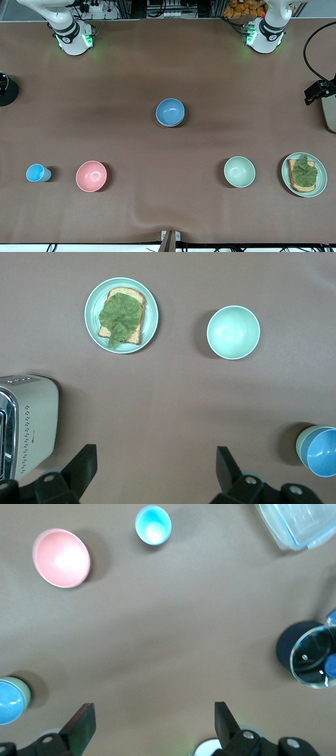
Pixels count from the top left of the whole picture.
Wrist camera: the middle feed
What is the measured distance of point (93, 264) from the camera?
550 mm

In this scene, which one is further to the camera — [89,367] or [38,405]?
[89,367]

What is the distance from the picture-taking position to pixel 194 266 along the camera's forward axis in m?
0.546

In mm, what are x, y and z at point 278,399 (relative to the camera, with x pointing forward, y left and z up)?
(589, -317, -57)

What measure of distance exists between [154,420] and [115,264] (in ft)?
1.474

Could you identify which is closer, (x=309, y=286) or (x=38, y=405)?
(x=38, y=405)

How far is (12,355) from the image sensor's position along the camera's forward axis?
1.925 ft

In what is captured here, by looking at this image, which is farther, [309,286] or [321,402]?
[321,402]

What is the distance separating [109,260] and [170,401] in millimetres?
424

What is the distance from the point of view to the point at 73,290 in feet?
1.837

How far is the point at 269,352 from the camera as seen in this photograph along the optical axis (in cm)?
57.2

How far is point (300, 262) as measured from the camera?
21.25 inches

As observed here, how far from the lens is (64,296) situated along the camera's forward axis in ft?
1.845

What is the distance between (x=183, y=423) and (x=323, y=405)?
413 mm

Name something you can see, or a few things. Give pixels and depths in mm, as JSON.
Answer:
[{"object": "green bowl", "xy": [300, 445], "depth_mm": 554}]

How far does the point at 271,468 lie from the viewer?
2.023ft

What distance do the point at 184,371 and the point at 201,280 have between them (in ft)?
0.827

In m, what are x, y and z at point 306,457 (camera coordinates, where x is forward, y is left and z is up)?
(0.529, -0.358, -0.201)
